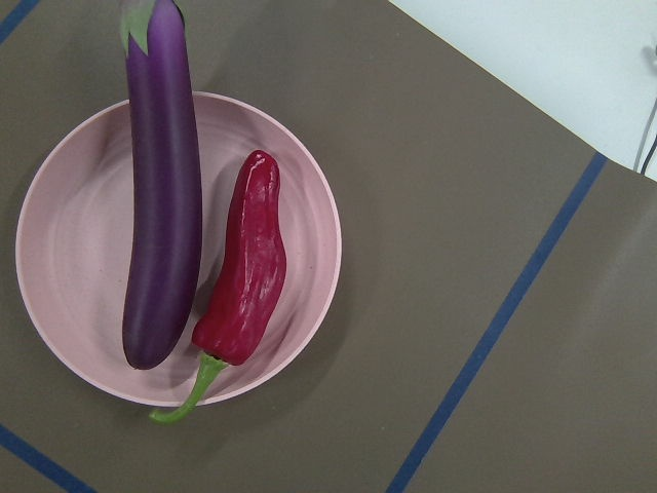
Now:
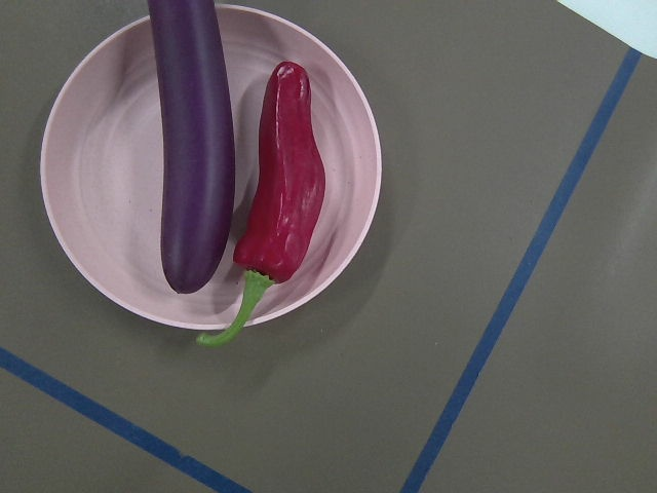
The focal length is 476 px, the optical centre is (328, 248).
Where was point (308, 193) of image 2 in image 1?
[267, 282]
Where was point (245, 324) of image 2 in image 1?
[197, 403]
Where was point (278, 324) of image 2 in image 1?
[232, 398]
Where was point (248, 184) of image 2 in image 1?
[215, 262]
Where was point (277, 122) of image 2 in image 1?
[244, 211]
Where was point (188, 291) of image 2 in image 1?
[145, 368]
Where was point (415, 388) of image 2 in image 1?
[358, 470]
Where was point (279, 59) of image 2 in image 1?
[255, 144]
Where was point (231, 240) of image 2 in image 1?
[193, 316]
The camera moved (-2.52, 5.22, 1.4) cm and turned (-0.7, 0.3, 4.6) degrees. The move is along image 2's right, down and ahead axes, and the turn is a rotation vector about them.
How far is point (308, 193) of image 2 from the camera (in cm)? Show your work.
Match in image 1: (267, 282)
Lens distortion: small
Without the rotation = (267, 282) rotated by (0.7, -0.3, -4.6) degrees = (267, 281)
Parallax in y = 281 - 193 = 88 px
Pixels from centre = 281 - 248 = 33 px
Depth = (focal length * move down - pixels from centre * move ahead) / parallax = (476 * 5.22 - 33 * 1.4) / 88 = (2484.72 - 46.2) / 88 = 2438.52 / 88 = 27.7 cm
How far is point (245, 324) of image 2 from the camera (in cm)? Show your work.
Match in image 1: (197, 403)
Lens distortion: small
Without the rotation = (197, 403) rotated by (0.7, -0.3, -4.6) degrees = (207, 407)
Parallax in y = 407 - 324 = 83 px
Pixels from centre = 407 - 248 = 159 px
Depth = (focal length * move down - pixels from centre * move ahead) / parallax = (476 * 5.22 - 159 * 1.4) / 83 = (2484.72 - 222.6) / 83 = 2262.12 / 83 = 27.3 cm
